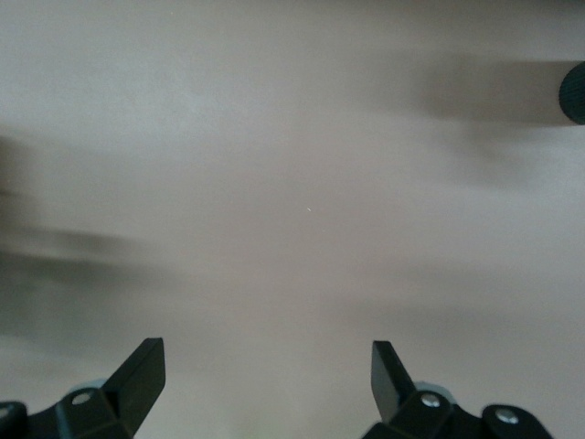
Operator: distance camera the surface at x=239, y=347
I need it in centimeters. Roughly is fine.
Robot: 63 cm
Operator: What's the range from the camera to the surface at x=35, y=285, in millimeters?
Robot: 631 mm
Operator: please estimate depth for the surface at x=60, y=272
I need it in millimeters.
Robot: 625 mm
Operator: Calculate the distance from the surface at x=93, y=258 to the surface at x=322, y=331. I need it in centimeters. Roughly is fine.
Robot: 42 cm
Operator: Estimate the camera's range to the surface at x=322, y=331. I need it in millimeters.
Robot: 620 mm
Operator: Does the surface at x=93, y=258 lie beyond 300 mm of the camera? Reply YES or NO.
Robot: YES
